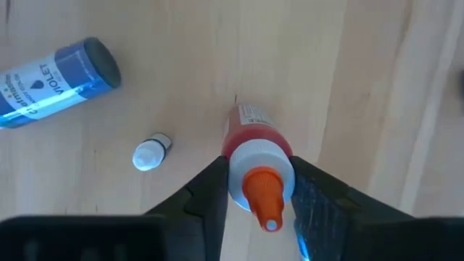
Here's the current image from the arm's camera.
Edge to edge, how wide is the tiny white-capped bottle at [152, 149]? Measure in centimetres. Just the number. 1.7
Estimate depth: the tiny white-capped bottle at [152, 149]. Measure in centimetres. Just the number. 15.1
